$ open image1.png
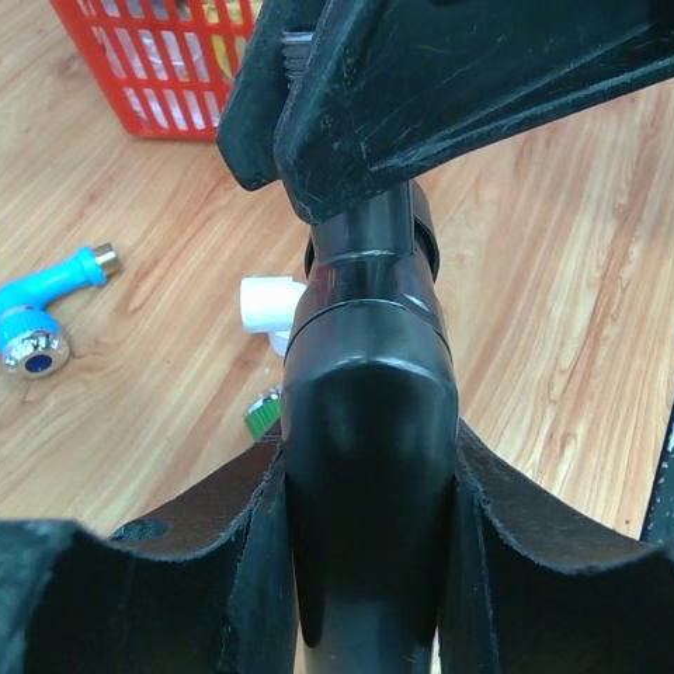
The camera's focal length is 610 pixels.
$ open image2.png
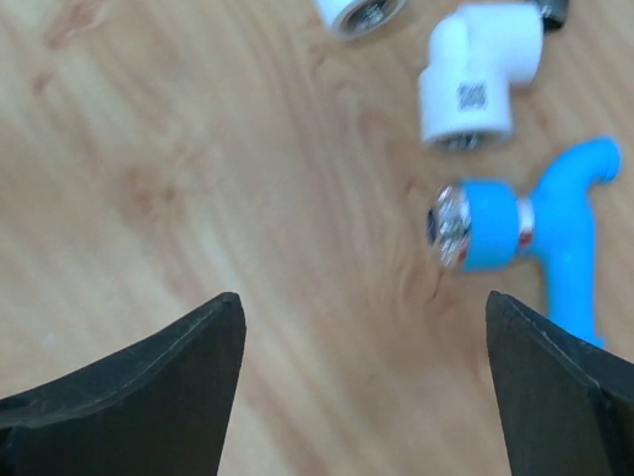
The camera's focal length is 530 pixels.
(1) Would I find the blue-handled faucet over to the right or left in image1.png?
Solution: left
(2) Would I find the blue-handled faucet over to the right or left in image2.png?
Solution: right
